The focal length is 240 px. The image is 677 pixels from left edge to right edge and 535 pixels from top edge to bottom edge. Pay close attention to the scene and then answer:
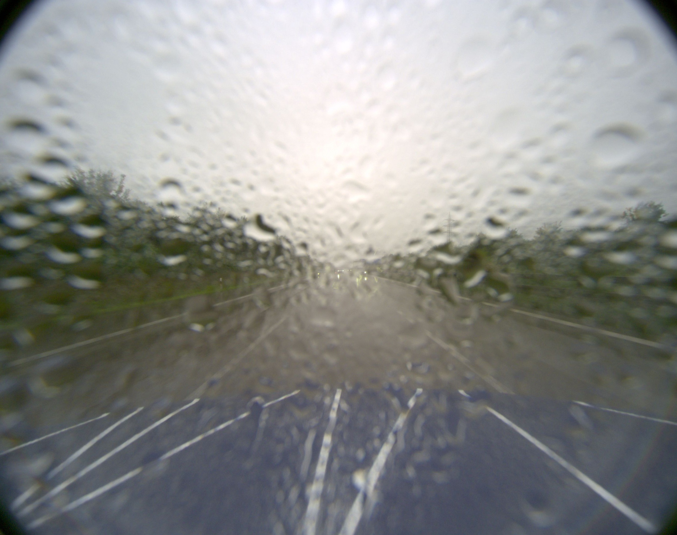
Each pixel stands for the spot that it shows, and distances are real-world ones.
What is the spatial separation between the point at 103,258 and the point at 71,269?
99.9 inches

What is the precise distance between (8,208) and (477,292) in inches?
870

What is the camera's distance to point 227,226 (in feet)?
118

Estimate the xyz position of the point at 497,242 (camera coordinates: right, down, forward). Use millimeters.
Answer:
(32238, -5712, 48697)

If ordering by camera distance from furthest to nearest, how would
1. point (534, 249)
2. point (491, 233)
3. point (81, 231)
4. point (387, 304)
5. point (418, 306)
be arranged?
point (491, 233), point (534, 249), point (81, 231), point (387, 304), point (418, 306)

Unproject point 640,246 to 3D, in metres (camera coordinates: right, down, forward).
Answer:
(34.82, -2.67, 27.54)

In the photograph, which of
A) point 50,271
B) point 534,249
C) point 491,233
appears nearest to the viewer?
point 50,271

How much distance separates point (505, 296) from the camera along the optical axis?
9.47 m

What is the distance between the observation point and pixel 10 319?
8666 millimetres

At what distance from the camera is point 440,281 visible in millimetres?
16341

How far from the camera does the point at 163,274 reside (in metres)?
19.0

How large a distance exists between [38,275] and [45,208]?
324cm

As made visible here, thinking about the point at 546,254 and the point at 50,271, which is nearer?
the point at 50,271

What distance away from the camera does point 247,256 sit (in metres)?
40.5

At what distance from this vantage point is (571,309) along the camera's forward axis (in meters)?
6.78

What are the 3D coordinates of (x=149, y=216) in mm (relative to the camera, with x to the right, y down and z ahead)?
(-16566, -4673, 20623)

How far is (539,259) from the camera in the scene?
3594 centimetres

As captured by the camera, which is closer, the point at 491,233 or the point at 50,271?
the point at 50,271

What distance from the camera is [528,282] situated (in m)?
9.46

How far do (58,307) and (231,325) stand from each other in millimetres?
9750

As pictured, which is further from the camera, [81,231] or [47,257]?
[81,231]

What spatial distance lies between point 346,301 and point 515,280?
711 centimetres

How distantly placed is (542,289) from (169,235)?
3112 centimetres
